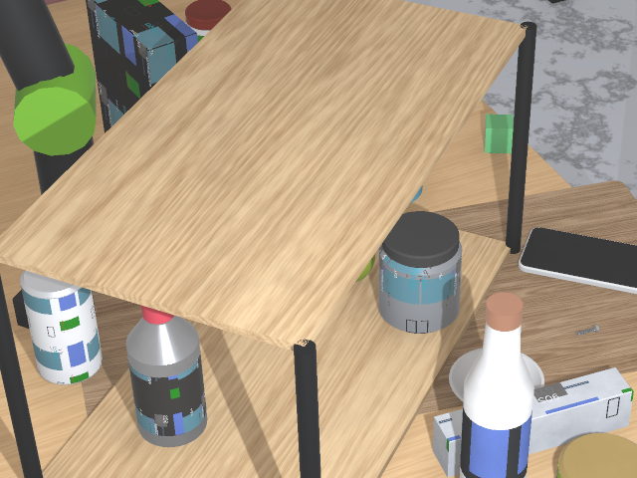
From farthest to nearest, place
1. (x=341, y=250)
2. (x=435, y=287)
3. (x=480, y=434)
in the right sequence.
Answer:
1. (x=435, y=287)
2. (x=480, y=434)
3. (x=341, y=250)

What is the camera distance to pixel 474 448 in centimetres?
126.4

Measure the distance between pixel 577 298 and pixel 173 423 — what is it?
0.465 m

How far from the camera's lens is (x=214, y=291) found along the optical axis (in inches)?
44.51

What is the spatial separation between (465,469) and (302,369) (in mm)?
277

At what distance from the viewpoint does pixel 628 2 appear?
378.8 cm

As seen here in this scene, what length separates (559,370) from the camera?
145.8cm

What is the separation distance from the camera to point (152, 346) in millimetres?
1313

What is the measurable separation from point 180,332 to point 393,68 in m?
0.322

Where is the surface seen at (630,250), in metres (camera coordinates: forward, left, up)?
(1.593, -0.343, -0.013)

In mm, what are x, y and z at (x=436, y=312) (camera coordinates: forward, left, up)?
(1474, -120, -74)

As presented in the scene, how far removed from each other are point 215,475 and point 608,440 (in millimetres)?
364

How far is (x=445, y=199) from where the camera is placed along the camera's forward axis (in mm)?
1690

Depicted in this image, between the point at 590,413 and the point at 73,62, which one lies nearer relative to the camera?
the point at 590,413

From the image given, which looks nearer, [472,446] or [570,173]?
[472,446]

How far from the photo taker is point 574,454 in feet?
4.335

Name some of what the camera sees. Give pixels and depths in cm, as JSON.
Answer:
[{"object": "can", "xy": [62, 329], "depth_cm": 141.1}, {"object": "bottle", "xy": [166, 378], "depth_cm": 132.4}]

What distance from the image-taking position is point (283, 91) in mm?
1356
